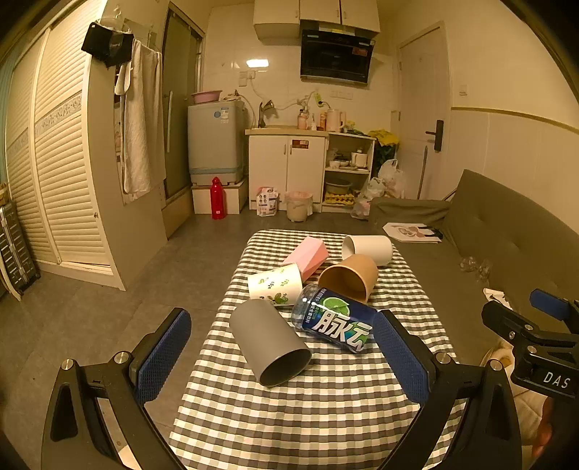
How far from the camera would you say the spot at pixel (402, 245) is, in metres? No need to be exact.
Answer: 0.98
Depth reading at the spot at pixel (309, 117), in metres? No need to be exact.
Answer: 1.87
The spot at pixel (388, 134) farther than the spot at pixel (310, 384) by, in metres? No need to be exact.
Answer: 1.63
